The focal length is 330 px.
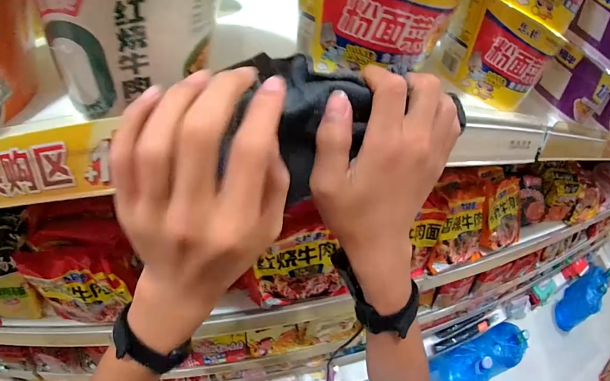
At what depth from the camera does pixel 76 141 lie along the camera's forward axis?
16.3 cm

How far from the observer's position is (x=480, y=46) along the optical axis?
262 mm

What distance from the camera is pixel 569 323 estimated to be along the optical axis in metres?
1.345

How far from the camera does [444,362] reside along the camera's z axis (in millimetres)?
1103

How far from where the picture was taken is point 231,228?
5.89 inches

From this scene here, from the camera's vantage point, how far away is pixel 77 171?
17.6cm

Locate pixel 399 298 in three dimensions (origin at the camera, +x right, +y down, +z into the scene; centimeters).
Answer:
(8.1, 9.0, 25.8)

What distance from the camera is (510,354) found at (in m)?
1.013

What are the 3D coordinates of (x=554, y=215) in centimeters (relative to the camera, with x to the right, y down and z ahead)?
(64.4, 5.6, 65.6)

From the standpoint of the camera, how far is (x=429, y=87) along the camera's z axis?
19.6 centimetres

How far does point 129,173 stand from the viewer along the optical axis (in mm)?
137

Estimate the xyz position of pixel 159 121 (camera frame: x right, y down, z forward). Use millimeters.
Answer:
(-63, -31, 131)

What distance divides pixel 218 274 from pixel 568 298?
2096 mm
